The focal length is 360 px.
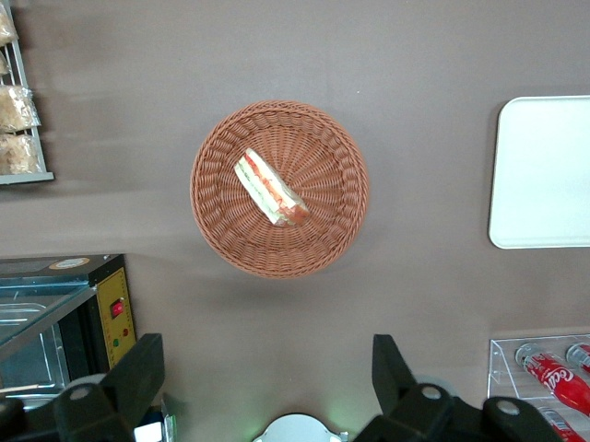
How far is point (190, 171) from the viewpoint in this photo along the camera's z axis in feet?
2.09

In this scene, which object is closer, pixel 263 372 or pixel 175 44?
pixel 175 44

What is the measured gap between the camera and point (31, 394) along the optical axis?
1.911ft

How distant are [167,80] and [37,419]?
607 millimetres

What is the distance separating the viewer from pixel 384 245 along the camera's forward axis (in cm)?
66.2

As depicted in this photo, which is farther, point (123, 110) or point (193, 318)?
point (193, 318)

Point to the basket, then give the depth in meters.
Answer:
[323,235], 0.640 meters

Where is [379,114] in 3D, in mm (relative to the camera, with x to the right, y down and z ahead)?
(141, -192, 614)

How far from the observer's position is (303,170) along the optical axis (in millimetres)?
623

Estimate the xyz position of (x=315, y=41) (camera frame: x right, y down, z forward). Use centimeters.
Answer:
(3.0, -30.6, 59.1)

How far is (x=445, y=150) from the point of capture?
0.63 metres

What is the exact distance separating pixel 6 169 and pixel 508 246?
89.3 centimetres

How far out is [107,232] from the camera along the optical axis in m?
0.66

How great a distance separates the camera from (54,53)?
59.9 cm

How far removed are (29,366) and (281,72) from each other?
0.63 m

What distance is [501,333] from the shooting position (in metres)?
0.70

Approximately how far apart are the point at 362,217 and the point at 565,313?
0.46m

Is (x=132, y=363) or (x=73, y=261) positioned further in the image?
(x=73, y=261)
